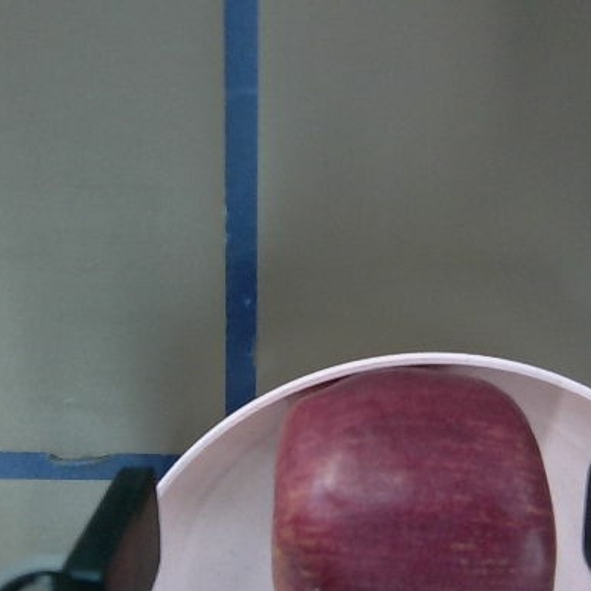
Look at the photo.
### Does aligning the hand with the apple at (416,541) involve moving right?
Yes

